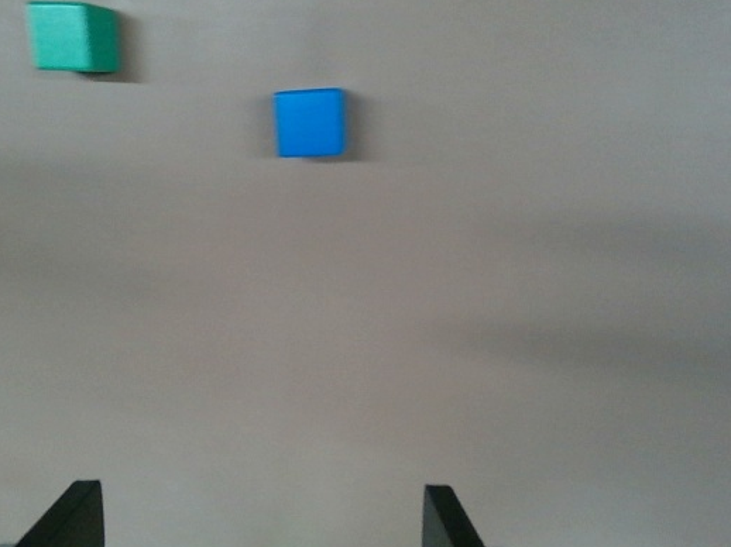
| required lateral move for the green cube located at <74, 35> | left |
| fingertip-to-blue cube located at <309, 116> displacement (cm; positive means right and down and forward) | (1.7, -16.9, 27.6) |
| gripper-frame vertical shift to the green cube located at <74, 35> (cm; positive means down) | -23.4 |
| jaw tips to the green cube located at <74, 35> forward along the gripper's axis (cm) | 29.2 |
